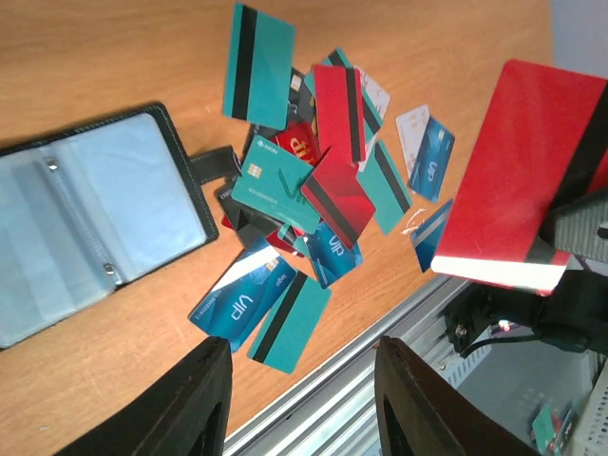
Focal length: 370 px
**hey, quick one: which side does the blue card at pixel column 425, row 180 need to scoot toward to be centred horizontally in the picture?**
left

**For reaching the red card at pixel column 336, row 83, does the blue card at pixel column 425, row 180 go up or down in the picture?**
up

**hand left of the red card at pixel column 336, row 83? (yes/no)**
yes

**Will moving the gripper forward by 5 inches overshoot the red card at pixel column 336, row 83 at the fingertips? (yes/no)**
no

